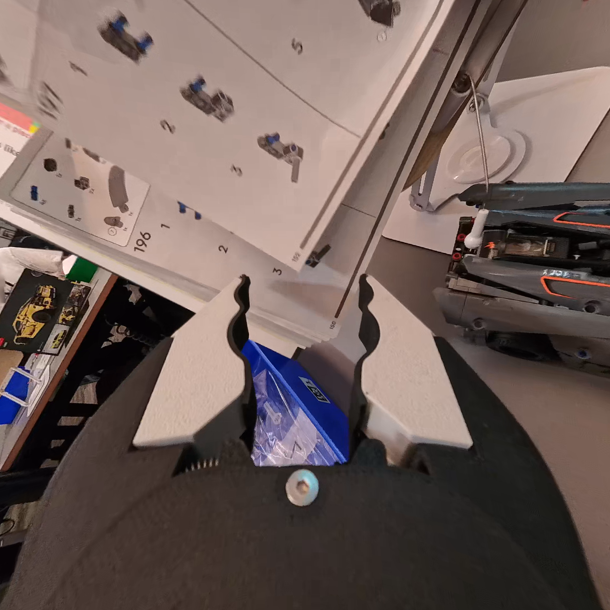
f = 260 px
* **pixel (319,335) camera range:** 17 cm.
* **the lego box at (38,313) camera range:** 128 cm.
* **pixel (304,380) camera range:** 30 cm.
